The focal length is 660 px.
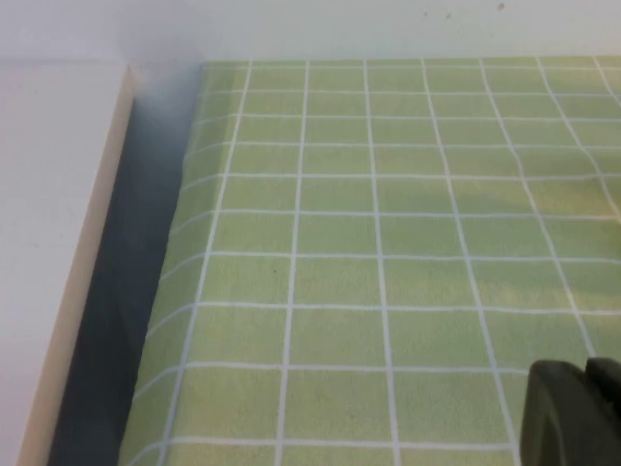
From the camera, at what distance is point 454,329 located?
347 mm

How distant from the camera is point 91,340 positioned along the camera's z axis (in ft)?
2.284

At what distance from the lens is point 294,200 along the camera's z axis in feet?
1.441

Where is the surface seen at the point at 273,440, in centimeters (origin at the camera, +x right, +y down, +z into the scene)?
(-1.6, 9.3, 29.7)

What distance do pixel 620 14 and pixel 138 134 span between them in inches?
17.52

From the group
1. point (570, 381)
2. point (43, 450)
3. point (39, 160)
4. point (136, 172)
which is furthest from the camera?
point (136, 172)

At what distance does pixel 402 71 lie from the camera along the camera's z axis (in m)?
0.587

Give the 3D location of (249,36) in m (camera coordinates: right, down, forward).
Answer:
(-0.053, -0.171, 0.579)

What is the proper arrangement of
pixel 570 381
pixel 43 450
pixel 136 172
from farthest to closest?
pixel 136 172
pixel 43 450
pixel 570 381

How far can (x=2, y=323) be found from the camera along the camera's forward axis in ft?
1.161

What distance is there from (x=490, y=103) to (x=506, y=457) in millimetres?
332

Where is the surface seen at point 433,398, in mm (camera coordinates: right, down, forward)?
(59, 79, 313)

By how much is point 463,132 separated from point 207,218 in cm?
21.5

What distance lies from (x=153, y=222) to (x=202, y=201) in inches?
10.55

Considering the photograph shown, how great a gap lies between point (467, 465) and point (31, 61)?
503 millimetres

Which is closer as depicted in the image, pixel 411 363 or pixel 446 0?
pixel 411 363

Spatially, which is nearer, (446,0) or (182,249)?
(182,249)

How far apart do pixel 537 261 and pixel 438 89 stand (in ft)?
0.737

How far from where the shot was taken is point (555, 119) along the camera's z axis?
1.718 ft

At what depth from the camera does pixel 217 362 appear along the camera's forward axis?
0.330 meters

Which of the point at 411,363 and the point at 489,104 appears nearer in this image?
the point at 411,363

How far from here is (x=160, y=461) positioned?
0.295 m

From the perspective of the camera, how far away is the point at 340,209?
43.2 cm
